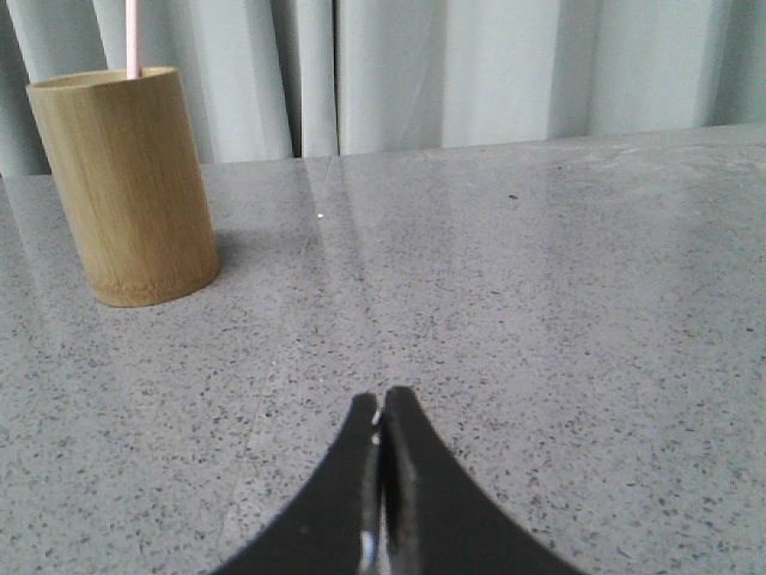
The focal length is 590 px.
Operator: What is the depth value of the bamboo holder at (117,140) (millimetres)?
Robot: About 314 millimetres from the camera.
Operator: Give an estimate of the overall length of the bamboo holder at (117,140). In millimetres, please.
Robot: Around 149 millimetres long.
